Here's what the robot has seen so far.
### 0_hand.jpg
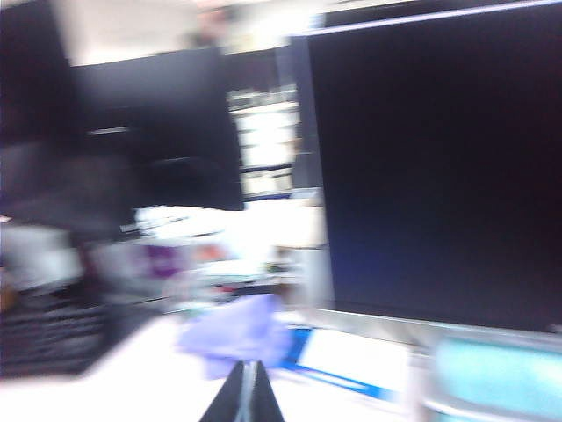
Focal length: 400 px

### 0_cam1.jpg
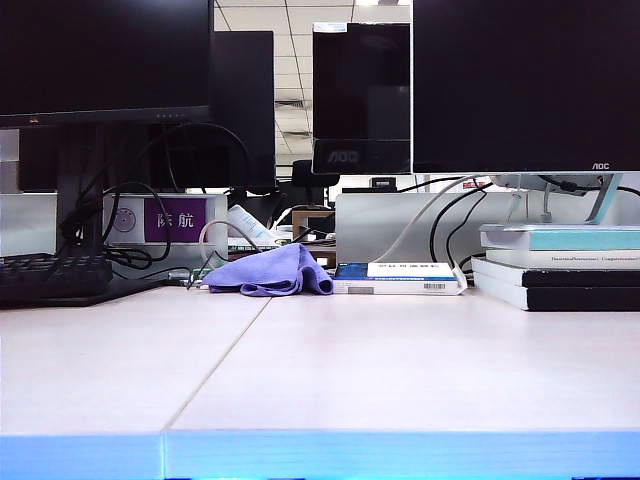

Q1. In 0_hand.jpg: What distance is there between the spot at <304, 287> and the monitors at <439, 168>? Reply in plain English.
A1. The distance separating the spot at <304, 287> and the monitors at <439, 168> is roughly 388 millimetres.

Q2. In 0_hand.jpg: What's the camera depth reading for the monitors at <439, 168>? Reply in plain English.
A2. The photo places the monitors at <439, 168> at a depth of 395 millimetres.

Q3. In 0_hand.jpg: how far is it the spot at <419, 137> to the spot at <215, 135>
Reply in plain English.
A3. The distance separating the spot at <419, 137> and the spot at <215, 135> is roughly 445 millimetres.

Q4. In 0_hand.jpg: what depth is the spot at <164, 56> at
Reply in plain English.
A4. Along the camera's viewing axis, the spot at <164, 56> is 705 millimetres out.

